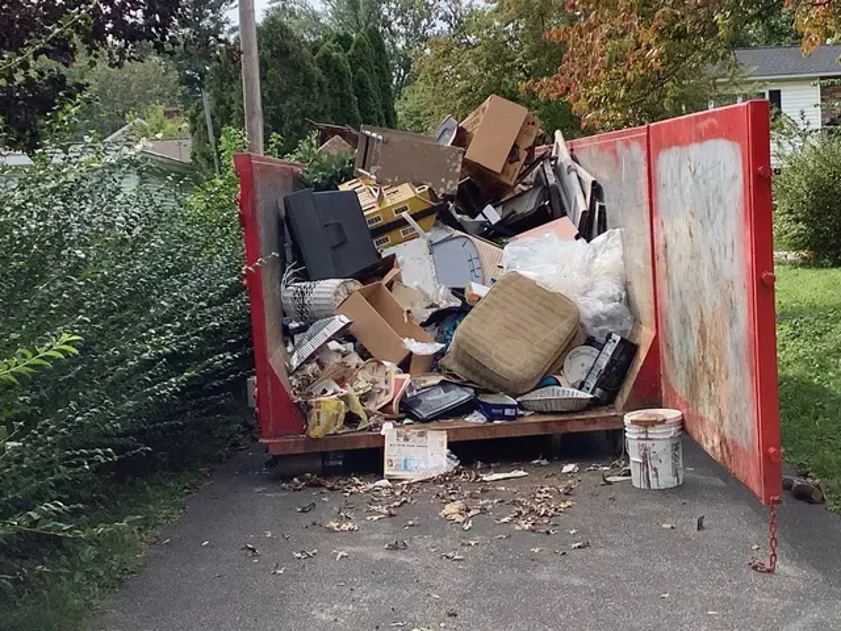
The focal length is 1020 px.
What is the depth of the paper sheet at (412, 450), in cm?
581.6
